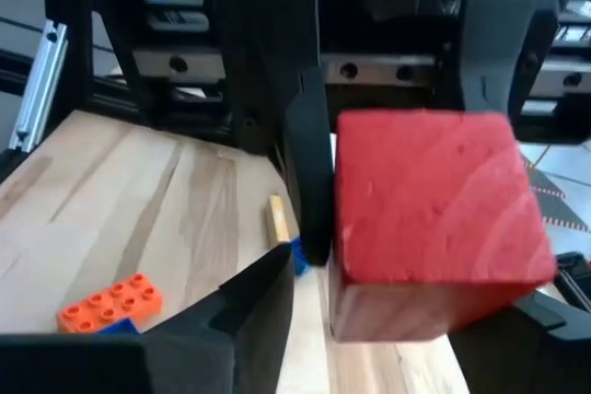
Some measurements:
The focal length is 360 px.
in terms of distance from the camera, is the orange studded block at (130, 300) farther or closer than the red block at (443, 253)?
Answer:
farther
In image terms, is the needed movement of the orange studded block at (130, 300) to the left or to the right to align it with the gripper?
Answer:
right
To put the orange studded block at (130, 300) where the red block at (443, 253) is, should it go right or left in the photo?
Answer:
right
